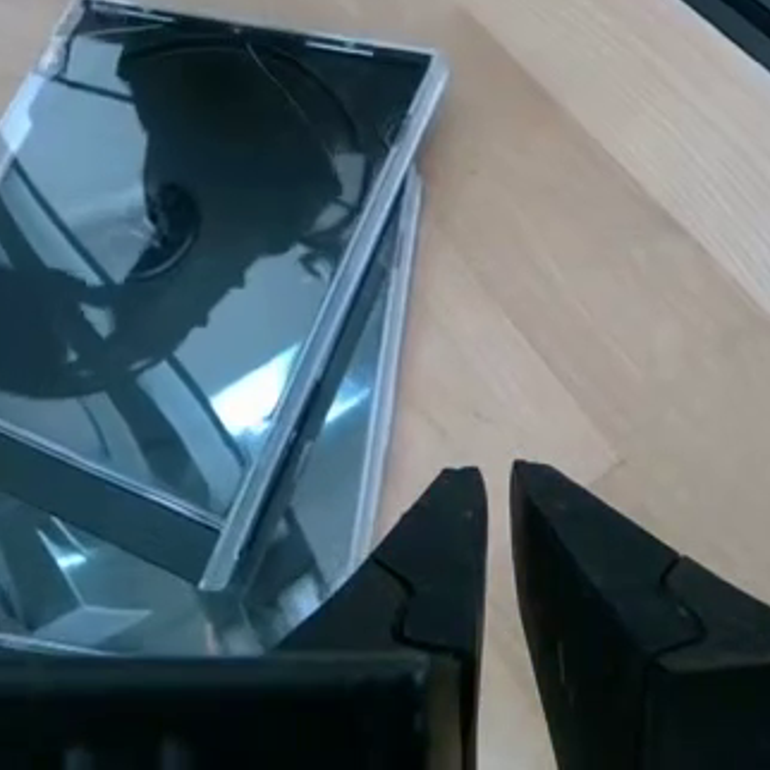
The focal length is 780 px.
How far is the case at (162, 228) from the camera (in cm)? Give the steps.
Physical size ≈ 13.5 cm
Edge pixels: (31, 502), (258, 28)
Size in the image = sqrt((258 - 31)^2 + (502 - 28)^2) = 526 px
Depth = focal length * physical size / size in the image = 780 * 13.5 / 526 = 20.0 cm
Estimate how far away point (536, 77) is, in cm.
20.3
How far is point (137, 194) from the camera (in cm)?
20.2
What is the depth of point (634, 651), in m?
0.062
